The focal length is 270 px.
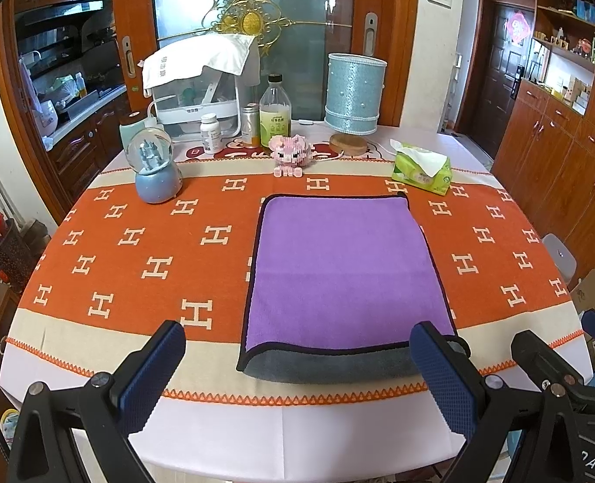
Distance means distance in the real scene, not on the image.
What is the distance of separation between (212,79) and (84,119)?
130.7cm

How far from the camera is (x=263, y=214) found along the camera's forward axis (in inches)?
18.27

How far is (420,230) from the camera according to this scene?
1.487ft

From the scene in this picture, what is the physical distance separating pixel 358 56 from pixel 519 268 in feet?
1.938

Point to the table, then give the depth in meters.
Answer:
(122, 257), 0.405 meters

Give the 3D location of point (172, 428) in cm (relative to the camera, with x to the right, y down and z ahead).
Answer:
(-14.7, 21.9, 23.2)

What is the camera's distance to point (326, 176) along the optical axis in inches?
22.62

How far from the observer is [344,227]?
45.6 centimetres

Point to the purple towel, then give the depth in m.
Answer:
[340,266], 0.400 m

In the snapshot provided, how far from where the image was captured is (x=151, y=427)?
0.746 feet

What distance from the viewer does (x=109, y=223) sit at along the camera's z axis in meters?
0.466

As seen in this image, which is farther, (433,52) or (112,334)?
(433,52)

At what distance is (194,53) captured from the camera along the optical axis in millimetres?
511

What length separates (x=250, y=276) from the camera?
1.255ft

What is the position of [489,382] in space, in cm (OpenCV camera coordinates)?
(6.4, 4.6, 6.3)

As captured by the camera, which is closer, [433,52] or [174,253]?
[174,253]

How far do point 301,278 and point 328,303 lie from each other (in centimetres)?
5.4

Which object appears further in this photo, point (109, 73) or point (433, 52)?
point (109, 73)

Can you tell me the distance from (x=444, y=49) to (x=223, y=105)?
721 mm
